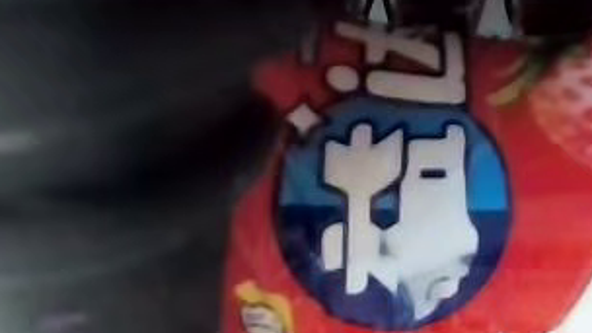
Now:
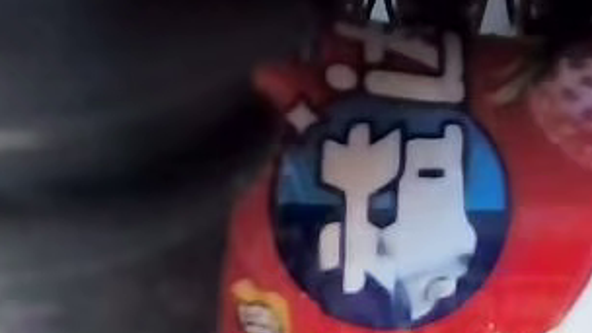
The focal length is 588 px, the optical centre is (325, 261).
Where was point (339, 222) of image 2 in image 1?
moved
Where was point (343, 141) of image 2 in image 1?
moved
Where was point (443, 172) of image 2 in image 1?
moved
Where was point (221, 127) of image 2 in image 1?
on the gripper
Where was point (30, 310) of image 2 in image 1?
on the gripper
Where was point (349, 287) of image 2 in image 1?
moved
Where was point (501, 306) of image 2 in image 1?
moved
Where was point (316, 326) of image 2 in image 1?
moved
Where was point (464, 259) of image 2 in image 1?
moved
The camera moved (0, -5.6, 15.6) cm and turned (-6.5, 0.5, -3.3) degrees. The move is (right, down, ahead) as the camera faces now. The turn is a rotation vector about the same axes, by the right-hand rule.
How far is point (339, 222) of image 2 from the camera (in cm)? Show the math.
Match in image 1: it moved, so can't triangulate
Estimated depth ~ 8.2 cm
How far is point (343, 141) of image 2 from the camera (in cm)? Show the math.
Match in image 1: it moved, so can't triangulate
Estimated depth ~ 8.2 cm
